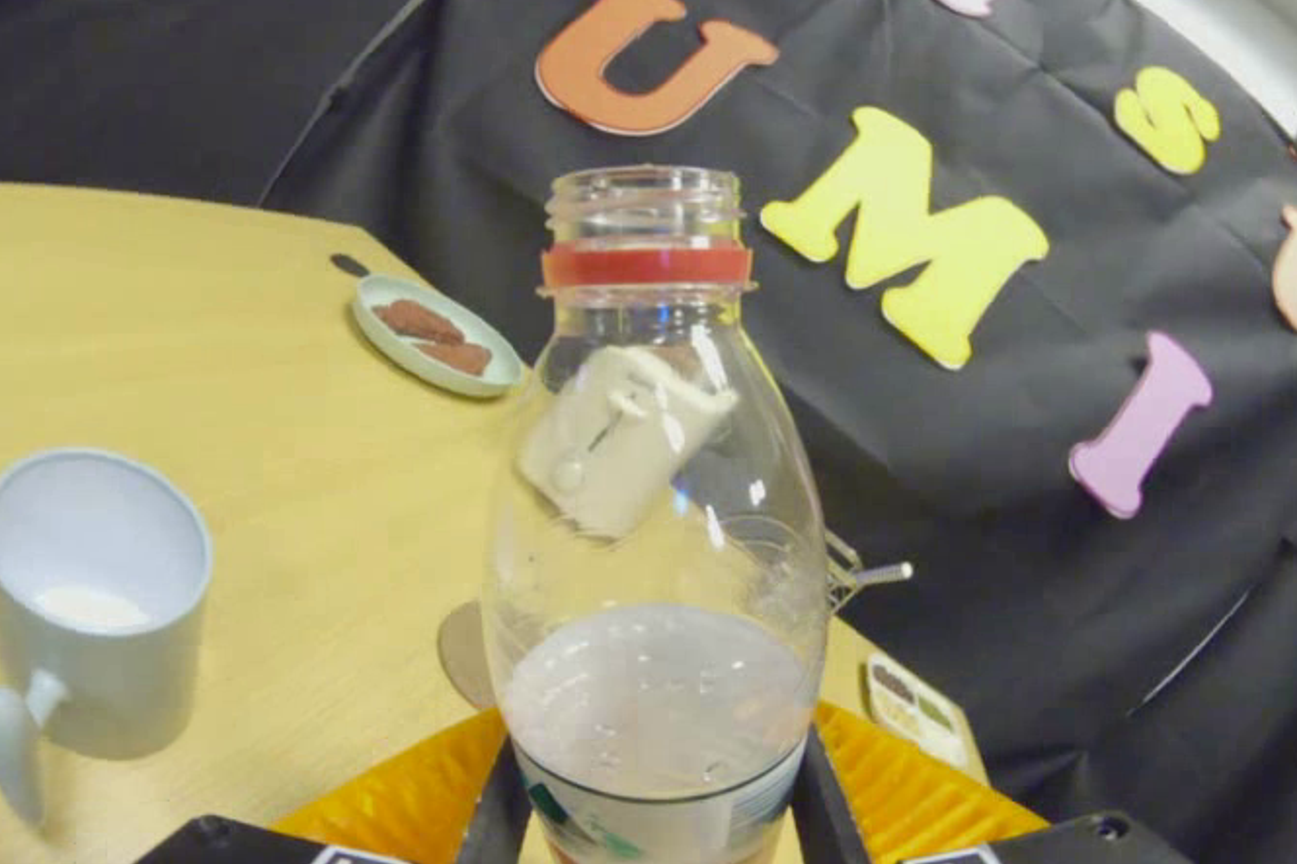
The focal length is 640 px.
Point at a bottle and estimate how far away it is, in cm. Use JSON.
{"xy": [660, 537], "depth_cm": 9.0}
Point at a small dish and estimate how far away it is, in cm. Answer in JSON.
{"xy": [381, 289], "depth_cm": 63.9}
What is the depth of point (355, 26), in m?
0.745
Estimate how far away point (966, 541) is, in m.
0.766
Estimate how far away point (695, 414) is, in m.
0.090
